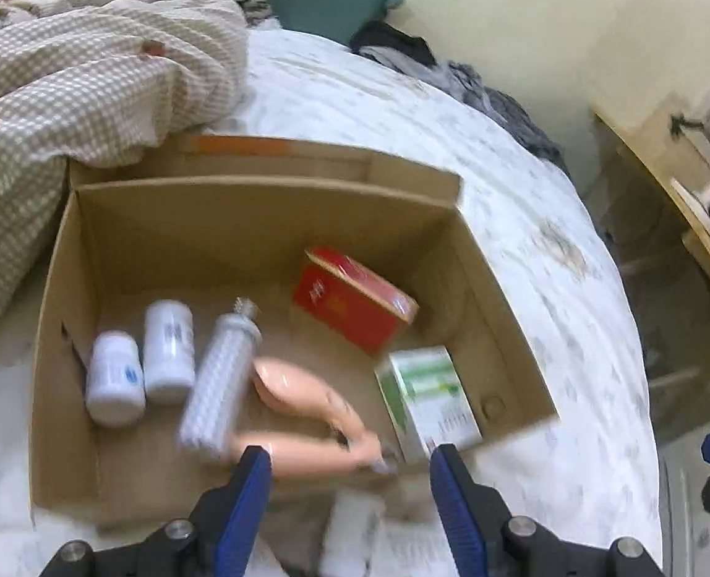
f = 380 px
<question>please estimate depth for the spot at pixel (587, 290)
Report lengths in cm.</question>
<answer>49.1</answer>
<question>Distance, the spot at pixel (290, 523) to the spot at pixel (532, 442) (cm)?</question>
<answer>23.5</answer>
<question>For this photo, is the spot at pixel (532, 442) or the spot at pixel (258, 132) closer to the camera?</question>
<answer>spot at pixel (532, 442)</answer>
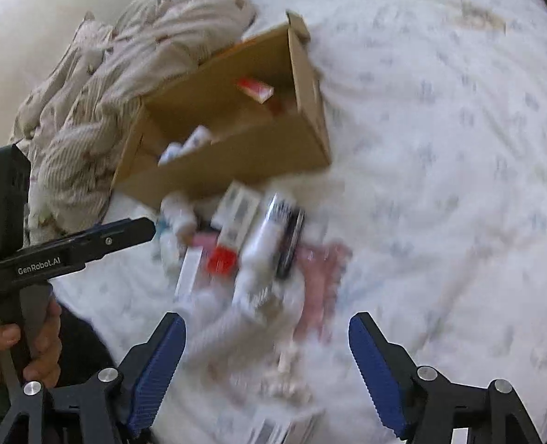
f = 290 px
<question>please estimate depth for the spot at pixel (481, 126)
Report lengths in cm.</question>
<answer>24.9</answer>
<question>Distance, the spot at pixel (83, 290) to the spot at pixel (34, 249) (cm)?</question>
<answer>38.1</answer>
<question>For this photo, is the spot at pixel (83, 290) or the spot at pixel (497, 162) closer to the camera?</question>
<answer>spot at pixel (497, 162)</answer>
